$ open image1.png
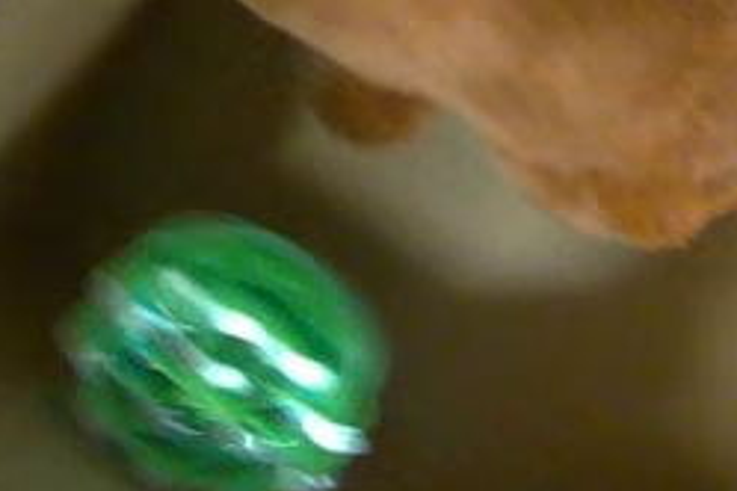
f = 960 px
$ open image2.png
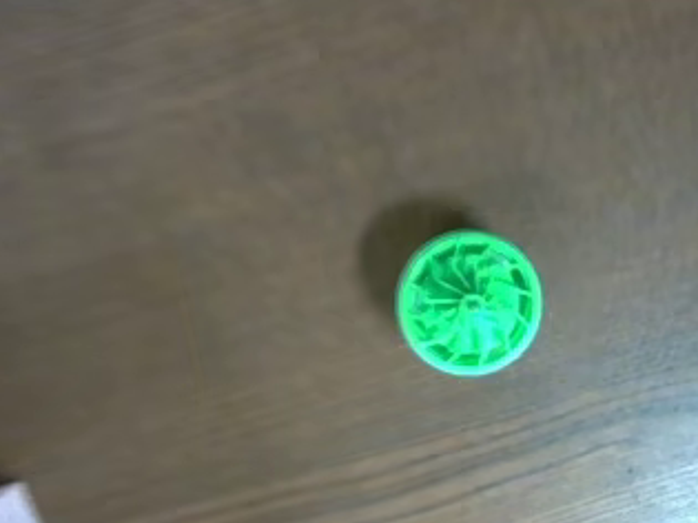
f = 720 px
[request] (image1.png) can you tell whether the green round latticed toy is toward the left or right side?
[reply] Left
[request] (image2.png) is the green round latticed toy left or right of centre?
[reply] Right
